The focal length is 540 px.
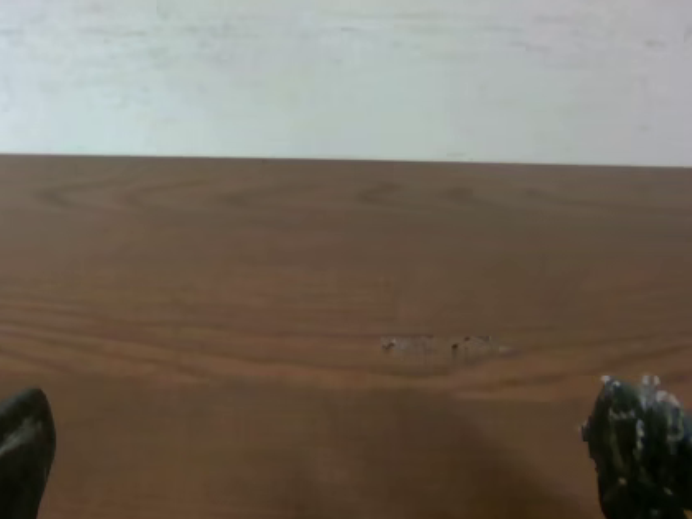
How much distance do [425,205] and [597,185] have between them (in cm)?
18.9

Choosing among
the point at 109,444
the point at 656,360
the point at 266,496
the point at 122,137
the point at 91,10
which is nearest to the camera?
the point at 266,496

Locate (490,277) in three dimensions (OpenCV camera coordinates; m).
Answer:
(0.112, 0.014, 0.429)

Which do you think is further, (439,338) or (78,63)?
(78,63)

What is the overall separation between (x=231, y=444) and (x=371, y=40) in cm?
42.7

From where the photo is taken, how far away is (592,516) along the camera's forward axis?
26.5cm

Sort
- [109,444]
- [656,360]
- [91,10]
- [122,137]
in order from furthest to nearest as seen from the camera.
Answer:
[122,137], [91,10], [656,360], [109,444]

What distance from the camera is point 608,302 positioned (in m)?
0.406

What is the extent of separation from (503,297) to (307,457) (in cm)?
20.0

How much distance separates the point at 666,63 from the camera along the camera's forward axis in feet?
1.831

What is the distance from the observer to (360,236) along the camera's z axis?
479 millimetres

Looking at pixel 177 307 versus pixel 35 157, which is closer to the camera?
pixel 177 307

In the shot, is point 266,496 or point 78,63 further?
point 78,63

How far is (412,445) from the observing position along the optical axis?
0.295 meters

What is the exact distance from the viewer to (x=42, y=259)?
43.5 centimetres

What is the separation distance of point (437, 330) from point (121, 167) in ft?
1.376

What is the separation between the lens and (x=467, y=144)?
0.607m

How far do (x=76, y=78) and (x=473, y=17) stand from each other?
431 millimetres

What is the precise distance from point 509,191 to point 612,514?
19.42 inches

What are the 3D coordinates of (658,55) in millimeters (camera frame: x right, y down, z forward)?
(315, -207, 554)

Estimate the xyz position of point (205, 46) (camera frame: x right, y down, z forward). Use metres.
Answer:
(-0.150, -0.226, 0.553)

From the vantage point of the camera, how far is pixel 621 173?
0.600 meters

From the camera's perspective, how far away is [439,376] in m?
0.338
